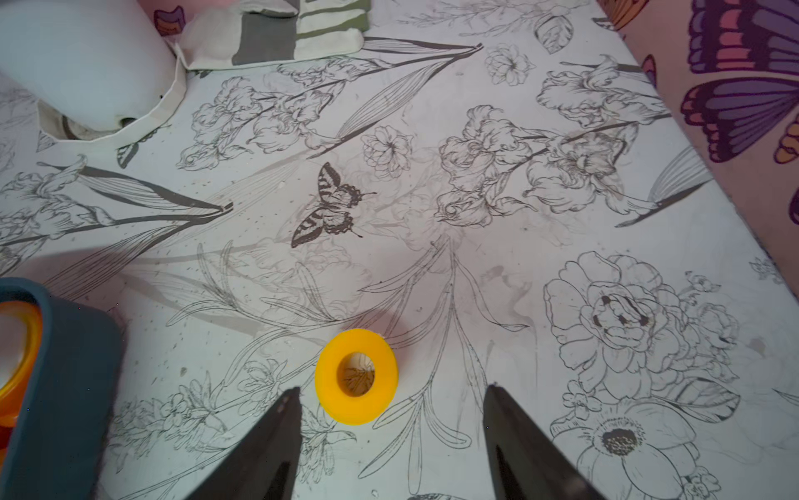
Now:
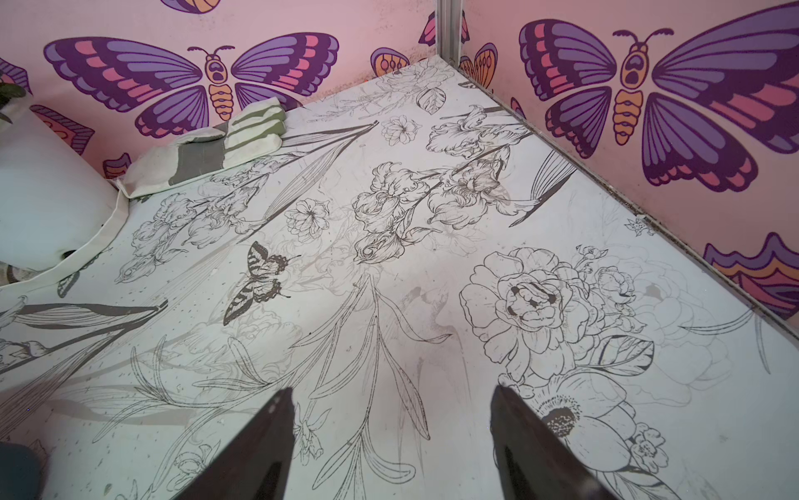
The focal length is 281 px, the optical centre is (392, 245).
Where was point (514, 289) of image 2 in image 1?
[605, 299]
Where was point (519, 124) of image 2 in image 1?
[657, 98]
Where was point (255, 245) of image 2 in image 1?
[326, 167]
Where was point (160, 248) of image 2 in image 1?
[223, 140]
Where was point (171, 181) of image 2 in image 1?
[234, 60]
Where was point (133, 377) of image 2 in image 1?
[201, 274]
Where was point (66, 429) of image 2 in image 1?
[140, 306]
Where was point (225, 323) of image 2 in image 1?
[293, 245]
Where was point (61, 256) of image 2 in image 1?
[120, 122]
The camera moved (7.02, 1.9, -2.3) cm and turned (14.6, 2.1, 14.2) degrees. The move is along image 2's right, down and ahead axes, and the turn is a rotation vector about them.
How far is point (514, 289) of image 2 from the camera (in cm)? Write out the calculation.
Match in image 1: (605, 299)
Lens distortion: small
Corrected for the turn = (605, 299) rotated by (-14.6, -2.1, -14.2) degrees = (617, 318)
Disparity in x = 617 - 514 = 103 px
Pixels from centre = 617 - 392 = 225 px
Depth = (focal length * move right - pixels from centre * move ahead) / disparity = (281 * 7.02 - 225 * (-2.3)) / 103 = (1972.62 - (-517.5)) / 103 = 2490.12 / 103 = 24.2 cm
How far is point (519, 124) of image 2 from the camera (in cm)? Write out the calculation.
Match in image 1: (657, 98)
Lens distortion: small, but non-square pixels can throw off triangulation
Estimated depth ~ 36.2 cm
